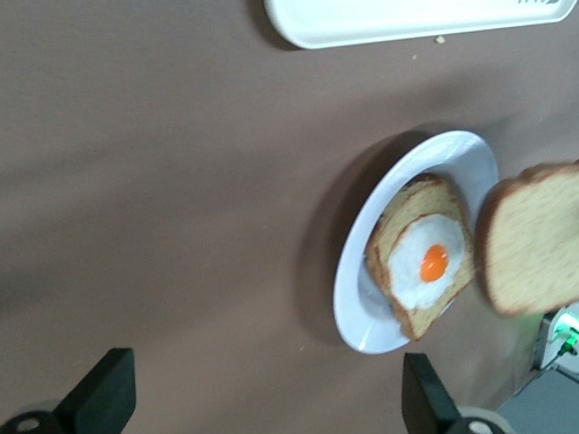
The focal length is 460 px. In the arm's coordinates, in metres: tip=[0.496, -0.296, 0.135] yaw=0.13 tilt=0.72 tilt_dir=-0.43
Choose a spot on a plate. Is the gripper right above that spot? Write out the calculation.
Plate: at (457, 154)
Spot straight below the gripper: (135, 230)
Gap right in the picture: about 0.268 m
Gap up in the picture: about -0.005 m (measured parallel to the ground, though from here the point appears above the landing spot)
Picture right, in the arm's axes = (cos(yaw), sin(yaw)) = (cos(0.13), sin(0.13)) = (0.992, 0.130)
Picture up, in the arm's axes = (-sin(yaw), cos(yaw)) = (-0.130, 0.992)
Move = gap right * picture right + gap up * picture up = 0.268 * (0.992, 0.130) + (-0.005) * (-0.130, 0.992) = (0.267, 0.030) m
Goal = tip + move = (0.496, -0.296) + (0.267, 0.030) = (0.763, -0.266) m
Length of the move = sqrt(0.267^2 + 0.030^2) = 0.269 m
Lined up (within 0.02 m)? 0.269 >= 0.02, so no
